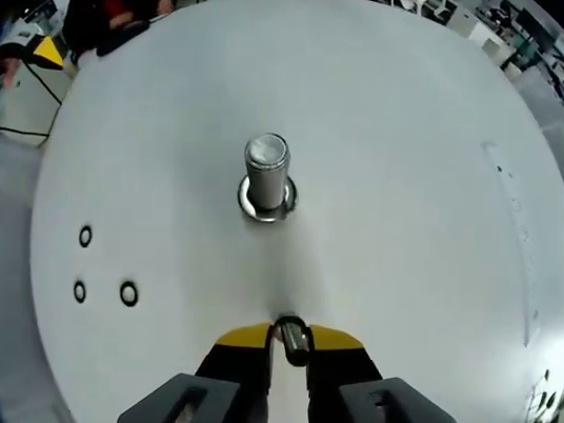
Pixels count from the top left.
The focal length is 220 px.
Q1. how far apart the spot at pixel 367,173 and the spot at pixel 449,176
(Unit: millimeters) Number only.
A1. 95

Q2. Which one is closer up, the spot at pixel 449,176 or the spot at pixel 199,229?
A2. spot at pixel 199,229

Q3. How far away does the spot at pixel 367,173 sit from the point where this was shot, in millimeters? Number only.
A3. 162

